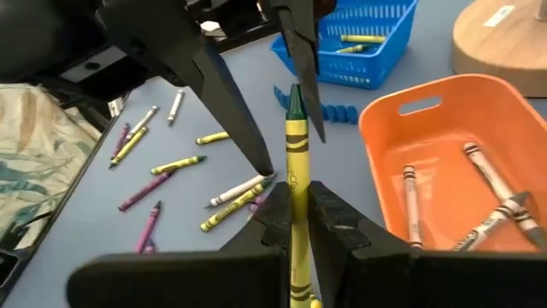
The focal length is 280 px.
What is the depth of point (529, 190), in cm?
18.9
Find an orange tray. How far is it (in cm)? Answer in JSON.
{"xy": [483, 115], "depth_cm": 21.7}
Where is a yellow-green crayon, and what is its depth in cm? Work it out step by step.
Location: (215, 219)
Endpoints: (201, 229), (273, 178)
Size in pixels = sqrt((273 - 201)^2 + (229 - 178)^2) = 88 px
Actual size ≈ 9.3 cm
Depth = focal length * actual size / size in pixels = 280 * 9.3 / 88 = 29.6 cm
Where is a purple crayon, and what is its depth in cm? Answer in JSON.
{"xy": [160, 179], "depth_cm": 38.0}
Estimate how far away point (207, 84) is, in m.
0.102
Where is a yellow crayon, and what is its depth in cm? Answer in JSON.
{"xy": [202, 142], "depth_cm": 39.2}
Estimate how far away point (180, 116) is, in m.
0.472
